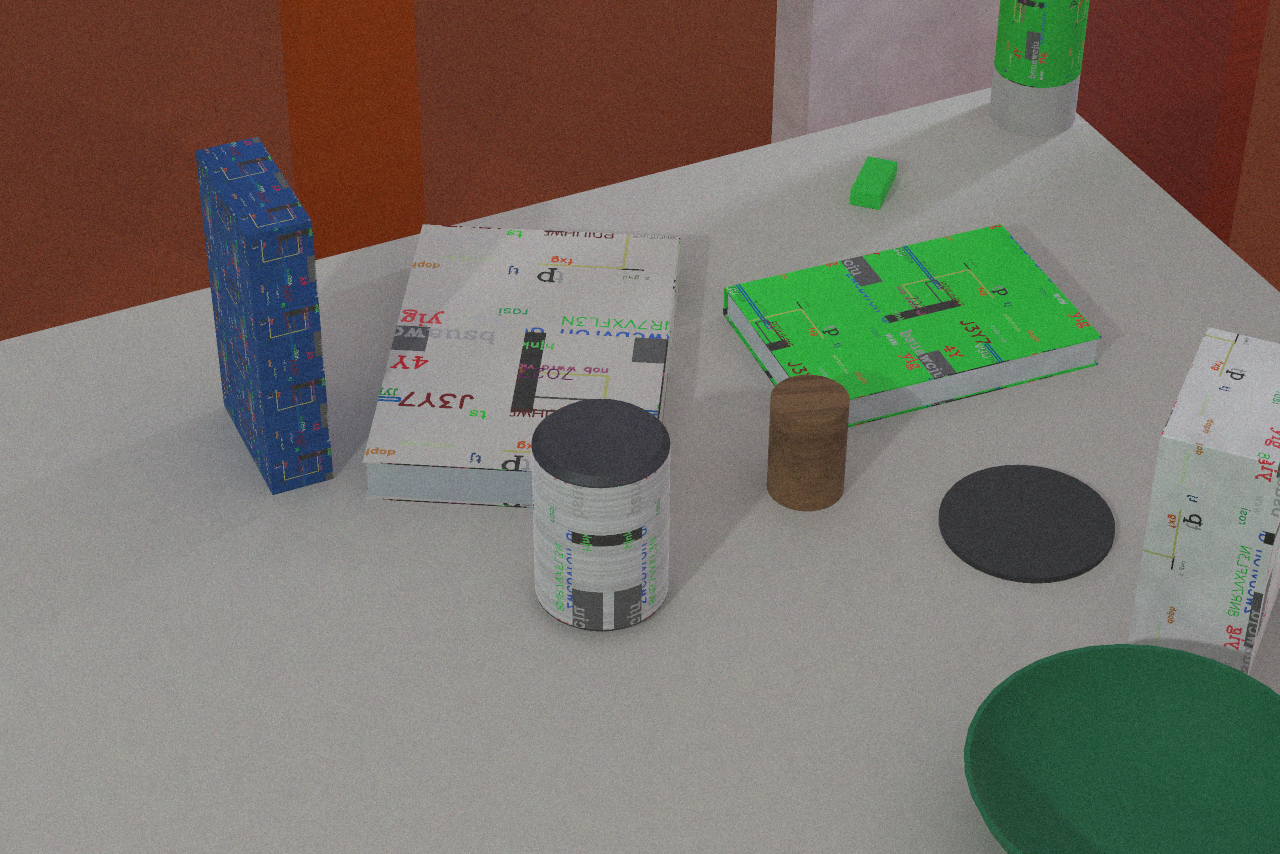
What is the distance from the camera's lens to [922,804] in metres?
1.38

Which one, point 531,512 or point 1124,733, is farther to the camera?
point 531,512

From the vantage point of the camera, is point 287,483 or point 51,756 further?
point 287,483

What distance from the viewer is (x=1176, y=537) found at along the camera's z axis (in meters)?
1.41

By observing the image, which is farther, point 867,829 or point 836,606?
point 836,606

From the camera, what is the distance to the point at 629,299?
168.1 centimetres

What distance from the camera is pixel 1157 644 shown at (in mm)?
1462

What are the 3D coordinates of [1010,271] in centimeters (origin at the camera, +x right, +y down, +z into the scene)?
(23.5, -9.8, 171.8)

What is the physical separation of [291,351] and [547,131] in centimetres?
192.2

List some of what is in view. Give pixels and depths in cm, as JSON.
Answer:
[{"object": "book", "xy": [915, 323], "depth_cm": 167.4}, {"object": "box", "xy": [266, 313], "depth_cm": 149.6}]

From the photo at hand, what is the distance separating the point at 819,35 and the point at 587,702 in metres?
1.55

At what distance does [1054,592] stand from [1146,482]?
0.12 m

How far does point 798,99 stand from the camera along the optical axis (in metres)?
2.94

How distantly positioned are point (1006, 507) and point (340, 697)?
40.1cm

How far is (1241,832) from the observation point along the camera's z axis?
1360 mm

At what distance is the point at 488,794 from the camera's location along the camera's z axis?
1388mm

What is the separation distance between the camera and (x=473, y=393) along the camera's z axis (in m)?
1.61

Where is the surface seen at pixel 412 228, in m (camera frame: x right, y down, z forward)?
(-0.262, -0.228, 3.121)
